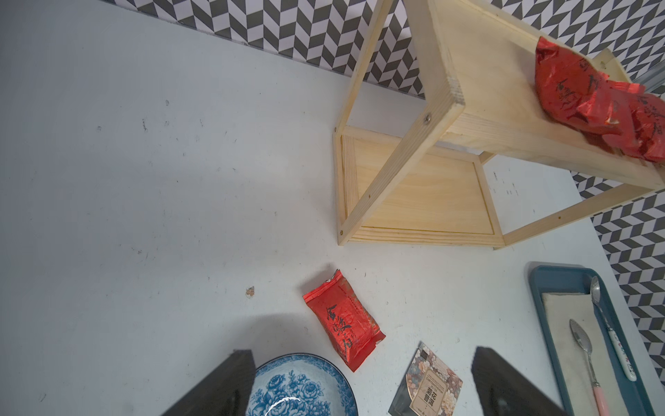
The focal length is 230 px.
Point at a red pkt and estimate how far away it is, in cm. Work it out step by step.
Position in the image: (352, 328)
Edge pixels: (327, 333), (363, 308)
Size in the image = √((363 − 327)² + (333 − 308)²) = 44 px
Physical size ≈ 5.0 cm
Depth = focal length × physical size / size in the image = 230 × 5.0 / 44 = 26.1 cm
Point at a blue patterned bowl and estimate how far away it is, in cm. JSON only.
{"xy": [301, 386], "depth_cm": 24.7}
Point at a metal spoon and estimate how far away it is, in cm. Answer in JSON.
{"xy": [596, 288], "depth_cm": 47.6}
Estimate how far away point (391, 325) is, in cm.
31.3
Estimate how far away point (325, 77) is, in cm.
43.4
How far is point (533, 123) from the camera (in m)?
0.197
